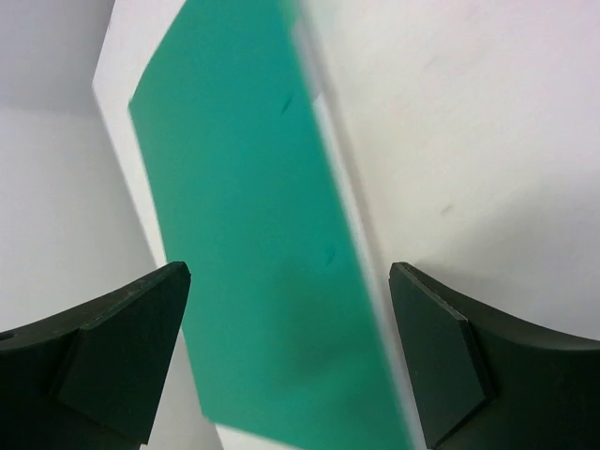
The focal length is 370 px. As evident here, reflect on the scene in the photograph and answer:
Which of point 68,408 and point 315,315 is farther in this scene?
point 315,315

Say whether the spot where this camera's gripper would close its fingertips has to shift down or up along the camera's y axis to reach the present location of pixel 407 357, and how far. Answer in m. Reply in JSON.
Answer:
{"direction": "down", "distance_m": 0.029}

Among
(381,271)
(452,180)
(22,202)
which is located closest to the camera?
(452,180)

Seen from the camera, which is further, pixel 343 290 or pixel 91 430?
pixel 343 290

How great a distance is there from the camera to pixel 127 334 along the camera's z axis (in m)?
0.099

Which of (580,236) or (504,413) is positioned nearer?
(504,413)

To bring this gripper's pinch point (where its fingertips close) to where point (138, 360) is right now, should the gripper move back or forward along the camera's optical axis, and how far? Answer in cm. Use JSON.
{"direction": "back", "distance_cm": 4.4}

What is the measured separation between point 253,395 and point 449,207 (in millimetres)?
203

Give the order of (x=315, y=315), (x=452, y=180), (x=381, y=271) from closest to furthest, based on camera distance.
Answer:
(x=452, y=180) → (x=381, y=271) → (x=315, y=315)

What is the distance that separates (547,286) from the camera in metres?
0.135

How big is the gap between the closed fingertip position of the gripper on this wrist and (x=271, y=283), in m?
0.094

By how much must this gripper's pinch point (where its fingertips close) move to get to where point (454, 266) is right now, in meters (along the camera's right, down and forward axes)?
(0.072, 0.000, 0.009)

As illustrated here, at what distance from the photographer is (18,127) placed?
48.1cm

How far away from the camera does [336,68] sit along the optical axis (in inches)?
7.48

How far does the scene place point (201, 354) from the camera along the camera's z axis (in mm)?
323

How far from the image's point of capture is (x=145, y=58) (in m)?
0.337

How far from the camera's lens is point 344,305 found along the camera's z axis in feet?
0.659

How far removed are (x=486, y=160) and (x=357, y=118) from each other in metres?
0.066

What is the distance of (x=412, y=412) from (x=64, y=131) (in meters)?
0.569

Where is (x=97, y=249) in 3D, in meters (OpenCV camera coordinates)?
(-0.257, 0.025, 0.457)

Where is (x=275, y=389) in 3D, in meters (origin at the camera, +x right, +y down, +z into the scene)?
(-0.019, 0.110, 0.253)

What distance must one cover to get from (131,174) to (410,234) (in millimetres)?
326

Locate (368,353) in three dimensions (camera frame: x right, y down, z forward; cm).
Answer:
(3.5, 6.6, 19.3)

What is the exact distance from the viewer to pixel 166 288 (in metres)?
0.126

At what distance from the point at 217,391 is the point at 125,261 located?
243mm

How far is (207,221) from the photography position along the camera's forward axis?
285mm

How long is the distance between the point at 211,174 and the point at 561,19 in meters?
0.218
